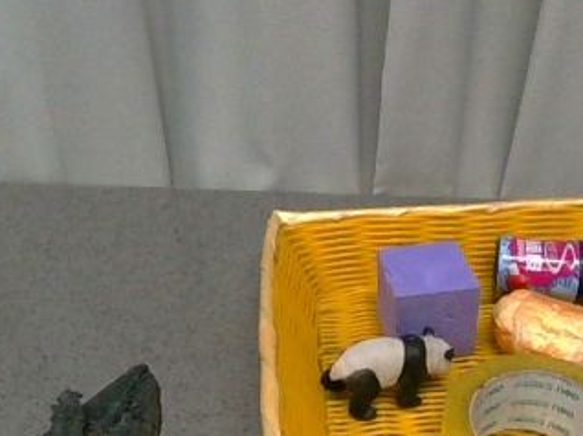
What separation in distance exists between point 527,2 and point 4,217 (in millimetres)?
510

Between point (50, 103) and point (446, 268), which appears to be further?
point (50, 103)

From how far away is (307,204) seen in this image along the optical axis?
2.371 feet

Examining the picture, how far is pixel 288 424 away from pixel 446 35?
0.38m

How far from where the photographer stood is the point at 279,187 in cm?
74.4

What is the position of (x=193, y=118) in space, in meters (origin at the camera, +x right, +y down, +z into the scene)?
(-0.091, -0.095, 0.722)

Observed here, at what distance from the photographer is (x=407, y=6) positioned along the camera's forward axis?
608mm

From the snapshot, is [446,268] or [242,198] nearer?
[446,268]

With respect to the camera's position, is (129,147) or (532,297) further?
(129,147)

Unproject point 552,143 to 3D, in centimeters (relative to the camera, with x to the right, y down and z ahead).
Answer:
(24.8, -7.1, 67.5)

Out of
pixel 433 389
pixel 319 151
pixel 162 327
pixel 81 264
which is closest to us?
pixel 433 389

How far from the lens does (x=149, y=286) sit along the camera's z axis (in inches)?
23.88

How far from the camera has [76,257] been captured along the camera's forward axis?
0.65m

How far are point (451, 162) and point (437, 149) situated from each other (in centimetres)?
2.3

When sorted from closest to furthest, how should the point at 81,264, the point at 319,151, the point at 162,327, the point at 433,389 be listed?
1. the point at 433,389
2. the point at 162,327
3. the point at 81,264
4. the point at 319,151

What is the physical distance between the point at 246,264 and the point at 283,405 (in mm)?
249

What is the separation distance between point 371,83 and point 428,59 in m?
0.07

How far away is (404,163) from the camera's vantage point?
27.80 inches

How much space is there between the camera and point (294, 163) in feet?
2.38

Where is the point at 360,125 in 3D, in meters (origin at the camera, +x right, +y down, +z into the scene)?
(0.067, -0.088, 0.706)

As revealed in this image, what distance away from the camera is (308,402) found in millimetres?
435

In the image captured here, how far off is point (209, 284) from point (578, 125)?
1.205 ft

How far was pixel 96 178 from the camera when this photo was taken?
2.478 feet
